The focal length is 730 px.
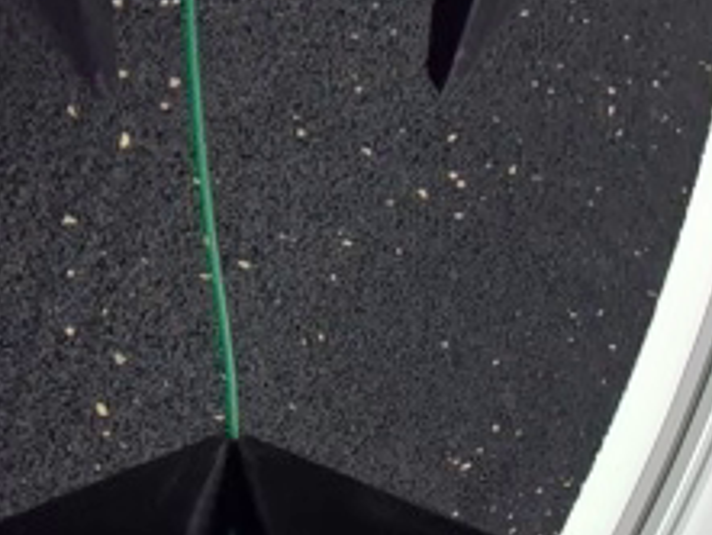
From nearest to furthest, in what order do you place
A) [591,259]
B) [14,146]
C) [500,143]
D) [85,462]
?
[14,146] → [85,462] → [500,143] → [591,259]

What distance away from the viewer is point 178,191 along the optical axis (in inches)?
12.23

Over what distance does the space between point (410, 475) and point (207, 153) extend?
21.4 cm

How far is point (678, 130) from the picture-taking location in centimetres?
44.3

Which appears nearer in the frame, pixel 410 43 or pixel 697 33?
pixel 410 43

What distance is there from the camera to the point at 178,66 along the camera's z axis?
0.298 m

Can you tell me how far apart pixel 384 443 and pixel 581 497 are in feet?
0.647

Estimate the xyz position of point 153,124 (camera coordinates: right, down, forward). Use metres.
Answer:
(-0.085, -0.061, 0.299)

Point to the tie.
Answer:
(198, 136)

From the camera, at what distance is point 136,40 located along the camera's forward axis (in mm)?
288

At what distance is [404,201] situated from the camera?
362 millimetres

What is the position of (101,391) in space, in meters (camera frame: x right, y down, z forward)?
(-0.114, 0.057, 0.315)

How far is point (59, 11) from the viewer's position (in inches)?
3.97

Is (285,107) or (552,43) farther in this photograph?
(552,43)

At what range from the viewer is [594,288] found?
17.12 inches

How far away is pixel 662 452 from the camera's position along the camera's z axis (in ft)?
1.702

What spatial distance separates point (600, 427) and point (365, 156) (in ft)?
0.844

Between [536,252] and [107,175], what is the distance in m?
0.237
